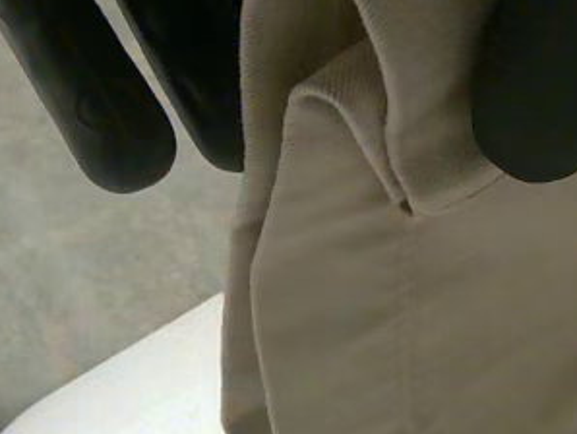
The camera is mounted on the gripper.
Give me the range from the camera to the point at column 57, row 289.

roughly 28in

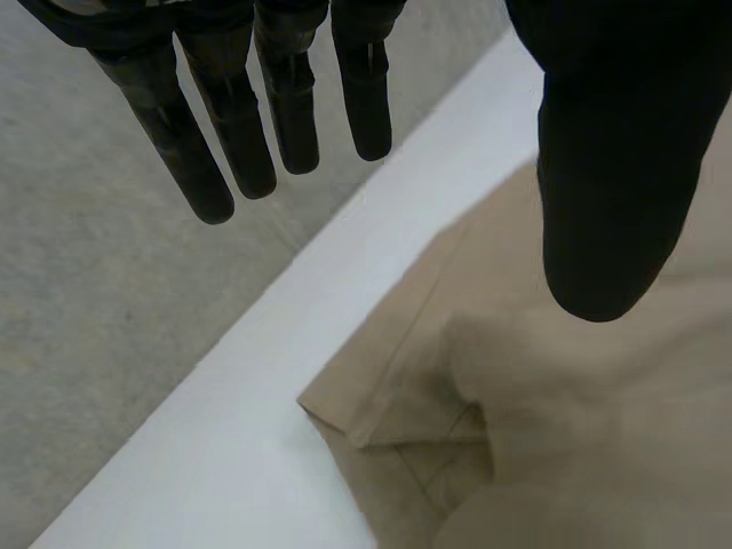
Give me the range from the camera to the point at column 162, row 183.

roughly 21in

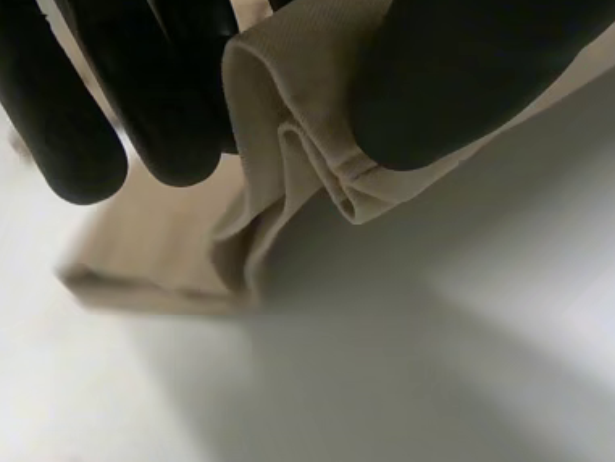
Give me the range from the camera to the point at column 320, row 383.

roughly 7in

